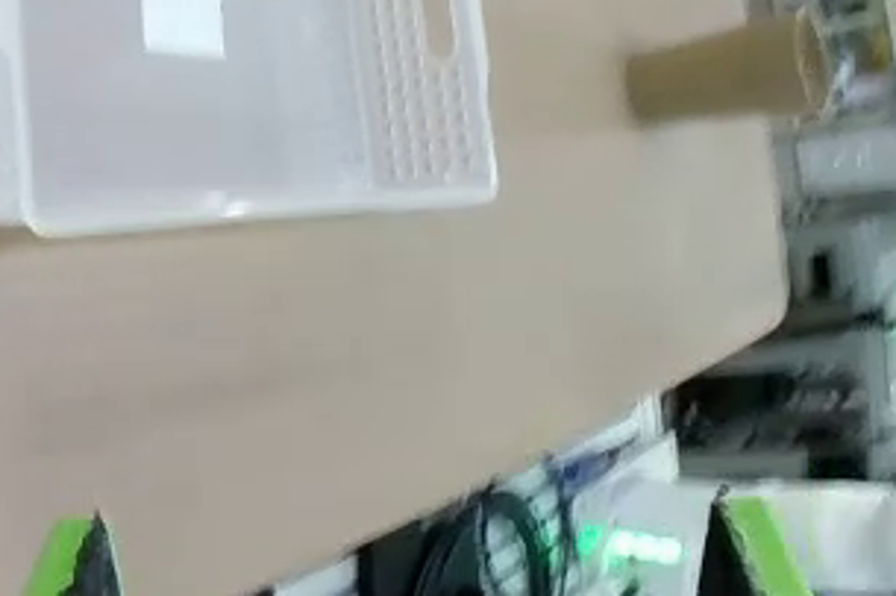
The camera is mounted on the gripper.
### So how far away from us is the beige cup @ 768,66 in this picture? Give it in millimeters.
787 millimeters

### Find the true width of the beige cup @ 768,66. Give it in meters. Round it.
0.07 meters

